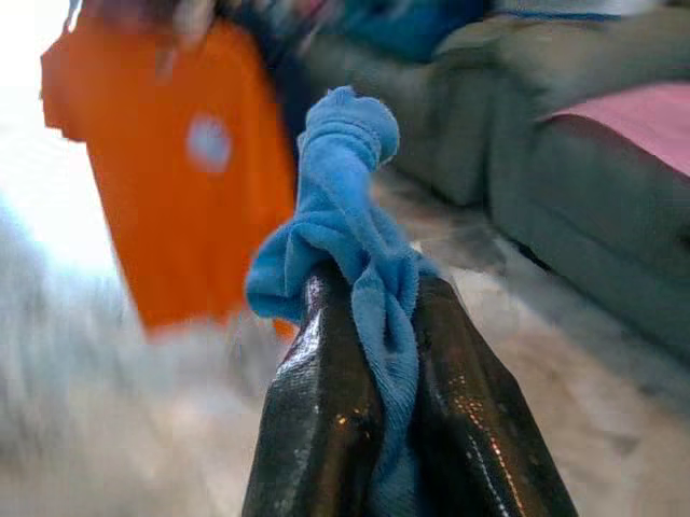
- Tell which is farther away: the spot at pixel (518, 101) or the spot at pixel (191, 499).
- The spot at pixel (518, 101)
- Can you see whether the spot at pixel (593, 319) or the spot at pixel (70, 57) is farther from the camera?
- The spot at pixel (593, 319)
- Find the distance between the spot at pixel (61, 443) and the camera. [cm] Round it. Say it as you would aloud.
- Eighty-four centimetres
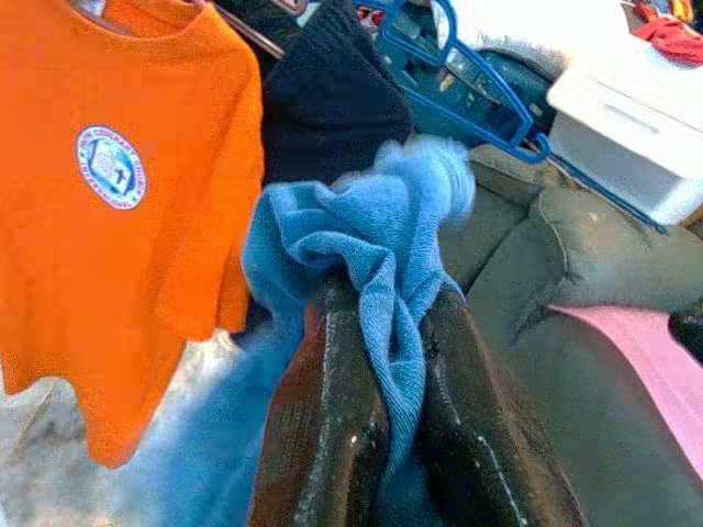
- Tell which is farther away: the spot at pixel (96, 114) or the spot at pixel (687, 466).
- The spot at pixel (687, 466)
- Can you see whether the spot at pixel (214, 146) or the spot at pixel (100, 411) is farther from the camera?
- The spot at pixel (100, 411)
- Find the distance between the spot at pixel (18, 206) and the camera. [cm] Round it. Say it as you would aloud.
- Forty-one centimetres
